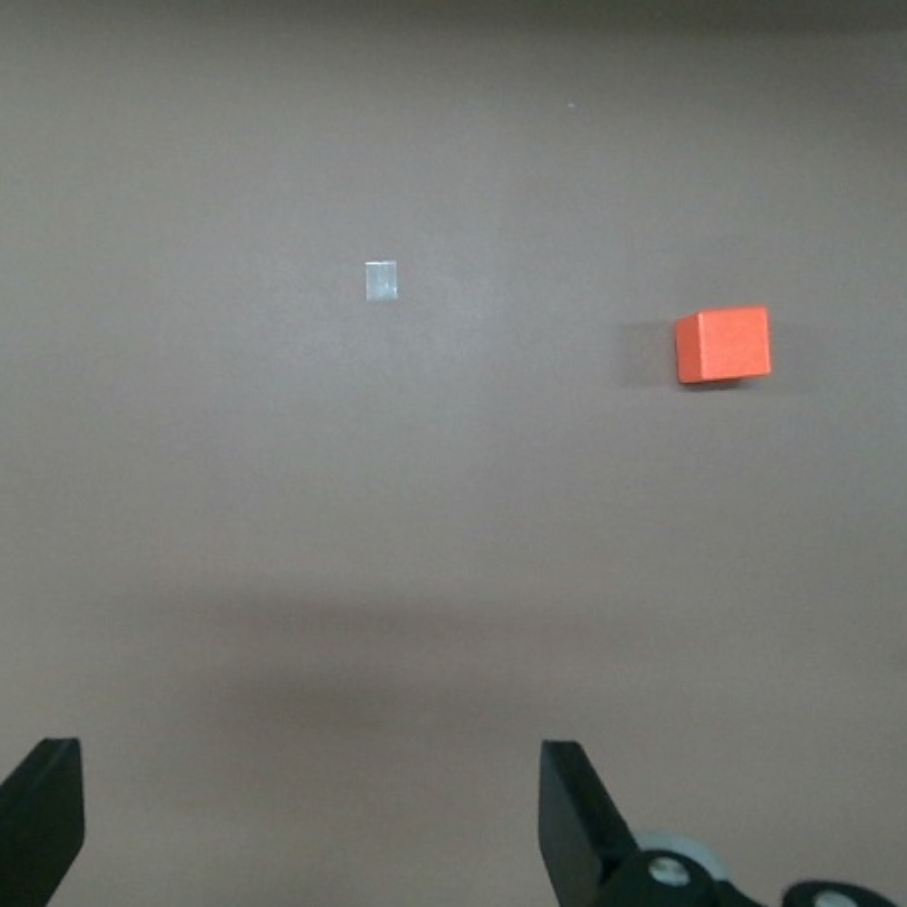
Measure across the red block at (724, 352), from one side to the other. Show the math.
True span ~ 4.9 cm
Edge pixels: (720, 310), (727, 380)
Span in the image = sqrt((727 - 720)**2 + (380 - 310)**2) = 70 px
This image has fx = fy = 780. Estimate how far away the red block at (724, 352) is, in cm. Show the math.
Depth = focal length * true span / span in the image = 780 * 4.9 / 70 = 54.6 cm
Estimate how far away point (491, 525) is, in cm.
61.1
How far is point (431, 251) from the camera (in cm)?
60.0
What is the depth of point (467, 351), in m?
0.603
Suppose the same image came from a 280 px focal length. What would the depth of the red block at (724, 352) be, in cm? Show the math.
Depth = focal length * true span / span in the image = 280 * 4.9 / 70 = 19.6 cm
